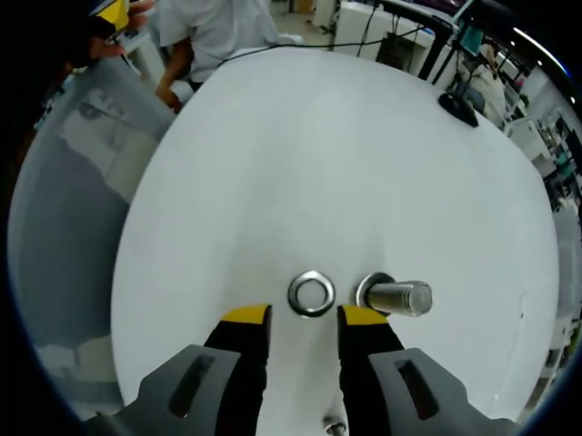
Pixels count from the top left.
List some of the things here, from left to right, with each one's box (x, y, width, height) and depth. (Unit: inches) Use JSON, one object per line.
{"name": "metal ring", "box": [287, 271, 48, 47], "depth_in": 5.5}
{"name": "metal ring", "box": [355, 272, 40, 36], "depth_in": 5.2}

